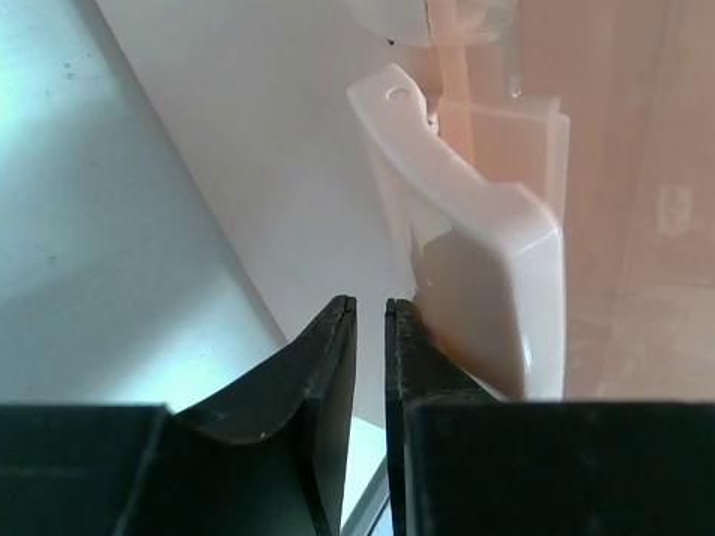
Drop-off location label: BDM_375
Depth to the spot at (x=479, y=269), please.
3.1 inches
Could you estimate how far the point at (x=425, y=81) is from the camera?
4.2 inches
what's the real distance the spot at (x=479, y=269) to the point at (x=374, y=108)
1.3 inches
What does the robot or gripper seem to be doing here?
The gripper seems to be reaching toward a pale plastic handle-like part, perhaps to pull or open something.
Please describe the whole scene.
Two dark gripper jaws come up from the bottom of the view, close to a glossy, pale plastic part that sticks out. To the right is a pinkish, shiny surface, and to the left are a flat pale panel and a light bluish surface with a few small dark specks.
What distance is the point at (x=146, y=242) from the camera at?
7.8 inches
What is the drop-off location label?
The drop-off location label is BDM_375.
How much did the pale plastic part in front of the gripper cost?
The photo can't show what that part cost, so I can't tell.
